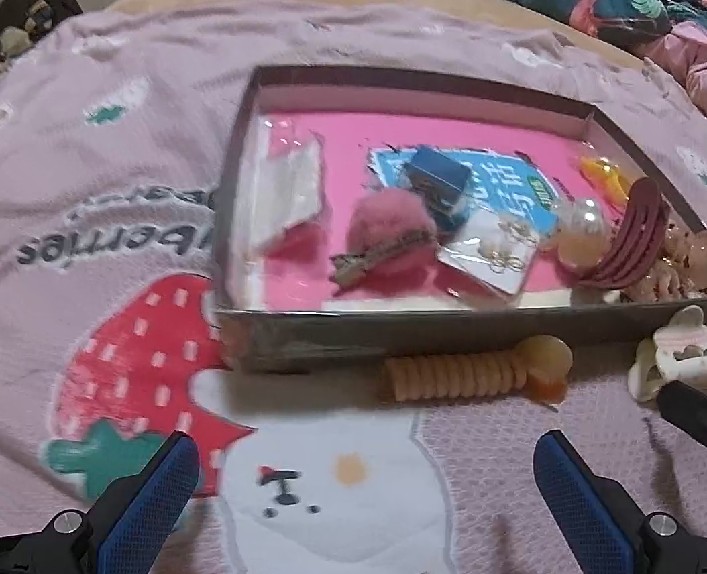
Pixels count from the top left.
In the actual world, the spot at pixel (76,305) is how far from the spot at pixel (379,153)?
Options: 6.2 centimetres | 11.2 centimetres | 3.5 centimetres | 20.1 centimetres
20.1 centimetres
Give me the direct distance from the spot at pixel (223,293) to the spot at pixel (542,483).
Options: 12.0 centimetres | 8.3 centimetres
12.0 centimetres
What's the depth to the spot at pixel (542,483)?
Options: 9.9 centimetres | 47.5 centimetres | 103.9 centimetres | 21.7 centimetres
9.9 centimetres
